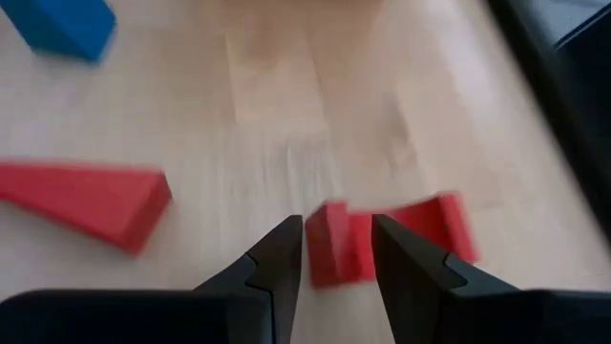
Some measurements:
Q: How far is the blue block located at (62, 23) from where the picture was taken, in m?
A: I'd estimate 0.121 m.
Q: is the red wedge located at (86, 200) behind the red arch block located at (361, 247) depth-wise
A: No.
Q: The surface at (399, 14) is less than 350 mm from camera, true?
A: Yes.
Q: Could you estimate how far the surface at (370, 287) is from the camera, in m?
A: About 0.132 m.
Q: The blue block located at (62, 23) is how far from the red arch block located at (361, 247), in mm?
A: Close to 147 mm.
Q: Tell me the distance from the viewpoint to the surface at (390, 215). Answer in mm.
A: The depth is 135 mm.
